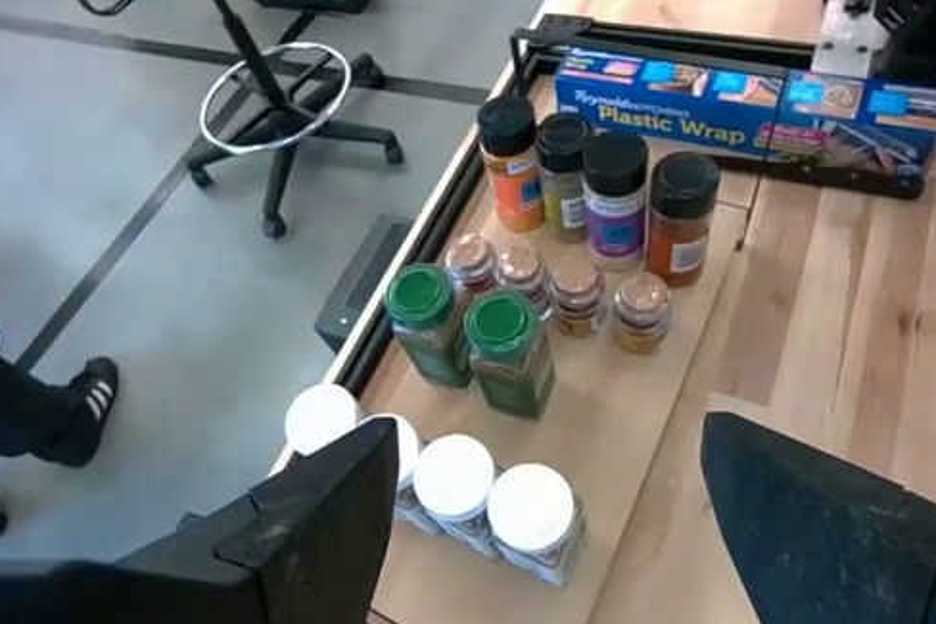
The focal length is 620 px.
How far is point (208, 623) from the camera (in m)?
0.049
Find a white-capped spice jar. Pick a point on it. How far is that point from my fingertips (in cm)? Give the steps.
Where the fingertips would meet: at (545, 442), depth ≈ 11.0 cm
White-capped spice jar: at (455, 469), depth ≈ 33.6 cm
Ahead = object depth - fingertip depth = 33.6 - 11.0 = 22.6 cm
Right of the fingertips ≈ -2.7 cm
Down from the fingertips ≈ 5.4 cm
Straight-line distance = √(ahead² + right² + down²) = √(22.6² + (-2.7)² + 5.4²) = 23.4 cm
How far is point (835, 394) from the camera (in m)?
0.468
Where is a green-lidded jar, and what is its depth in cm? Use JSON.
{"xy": [511, 348], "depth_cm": 36.9}
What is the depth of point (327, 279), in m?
1.642
